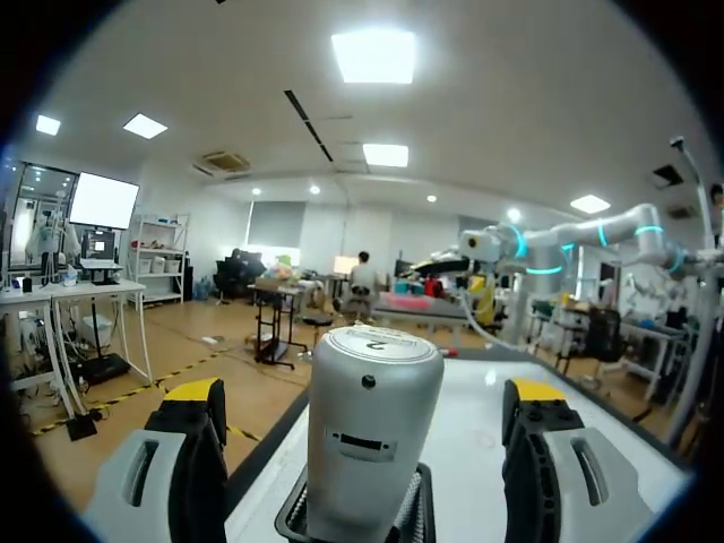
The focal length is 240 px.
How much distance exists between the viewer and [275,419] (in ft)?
4.243

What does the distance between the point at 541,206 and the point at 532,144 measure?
2089mm

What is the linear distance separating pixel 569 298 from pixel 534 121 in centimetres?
357.8

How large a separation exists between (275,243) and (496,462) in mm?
5489

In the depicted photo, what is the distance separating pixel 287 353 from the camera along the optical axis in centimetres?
249.8

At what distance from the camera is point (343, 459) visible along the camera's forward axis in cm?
6.6

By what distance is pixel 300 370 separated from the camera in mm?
2118

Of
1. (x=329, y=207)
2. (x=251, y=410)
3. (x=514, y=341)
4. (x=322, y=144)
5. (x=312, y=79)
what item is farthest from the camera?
(x=329, y=207)

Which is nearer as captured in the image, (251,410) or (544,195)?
(251,410)

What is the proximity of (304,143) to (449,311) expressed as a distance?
2815mm

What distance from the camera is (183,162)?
9.726 ft

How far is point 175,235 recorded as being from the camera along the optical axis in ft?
11.924

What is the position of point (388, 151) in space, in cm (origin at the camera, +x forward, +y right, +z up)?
(289.6, 28.3, 173.8)

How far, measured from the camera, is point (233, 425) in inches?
43.29

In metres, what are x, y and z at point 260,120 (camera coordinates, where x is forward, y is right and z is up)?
(2.167, -1.262, 1.885)

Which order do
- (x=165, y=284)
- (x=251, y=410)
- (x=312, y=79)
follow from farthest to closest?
(x=165, y=284) → (x=312, y=79) → (x=251, y=410)

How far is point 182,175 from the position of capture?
3402 millimetres

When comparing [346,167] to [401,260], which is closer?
[346,167]

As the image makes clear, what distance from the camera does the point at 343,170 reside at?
12.332 ft

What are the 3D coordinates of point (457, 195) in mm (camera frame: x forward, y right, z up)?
(3934, 1625, 1533)

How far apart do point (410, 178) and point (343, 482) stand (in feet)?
13.482

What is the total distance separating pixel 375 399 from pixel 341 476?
40 mm

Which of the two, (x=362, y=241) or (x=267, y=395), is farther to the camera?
(x=362, y=241)
